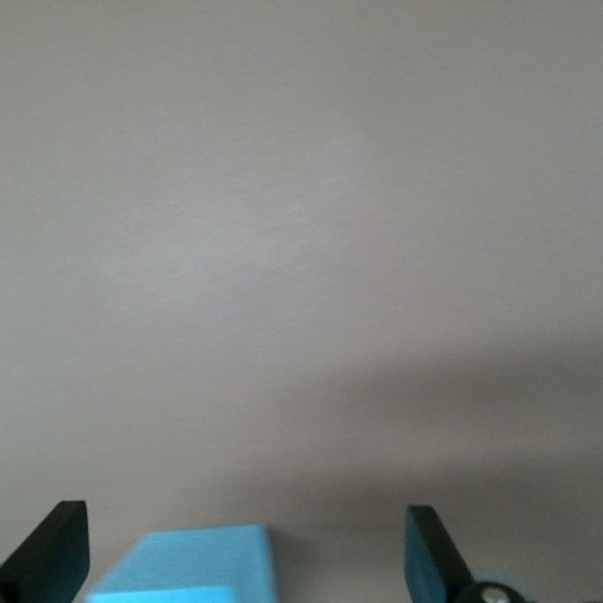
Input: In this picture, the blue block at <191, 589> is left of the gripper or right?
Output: left
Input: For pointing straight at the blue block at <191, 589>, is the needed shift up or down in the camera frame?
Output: down
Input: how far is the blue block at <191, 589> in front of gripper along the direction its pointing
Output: 3.6 centimeters
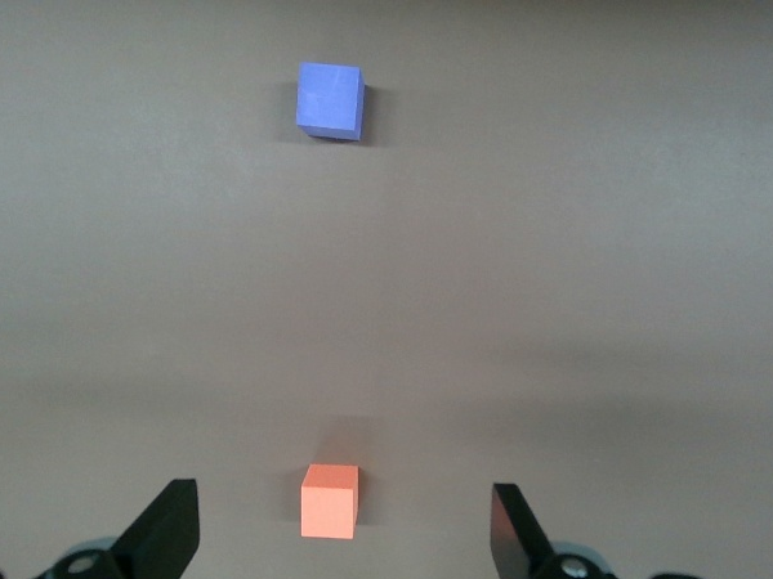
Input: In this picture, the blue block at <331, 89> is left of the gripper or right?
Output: left
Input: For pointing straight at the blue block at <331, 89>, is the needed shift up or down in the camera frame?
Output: up
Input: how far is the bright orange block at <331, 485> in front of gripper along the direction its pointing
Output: 39.4 centimeters
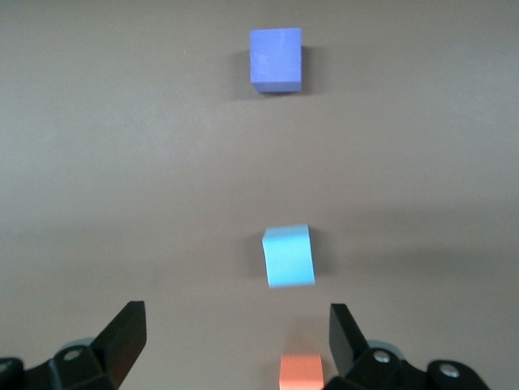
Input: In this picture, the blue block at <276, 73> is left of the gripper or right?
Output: right
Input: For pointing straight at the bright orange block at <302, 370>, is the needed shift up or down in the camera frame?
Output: down
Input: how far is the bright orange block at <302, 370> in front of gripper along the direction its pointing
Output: 26.2 centimeters
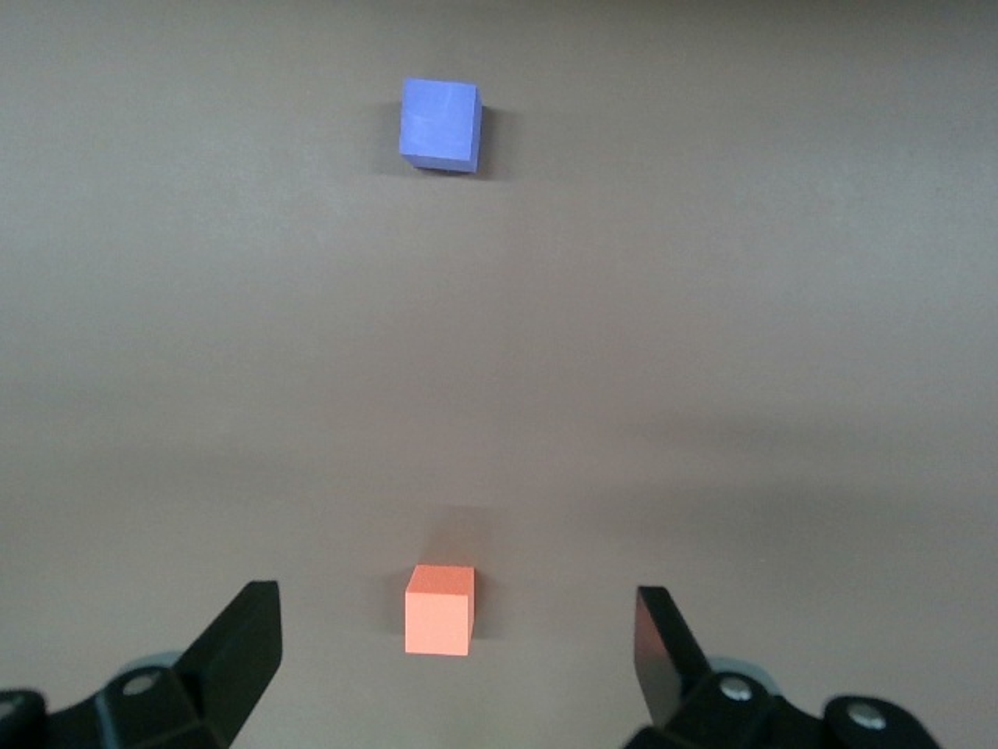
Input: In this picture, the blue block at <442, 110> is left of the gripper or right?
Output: left
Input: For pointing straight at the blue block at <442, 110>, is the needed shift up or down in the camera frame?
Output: up
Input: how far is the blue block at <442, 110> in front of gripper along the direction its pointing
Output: 35.7 centimeters
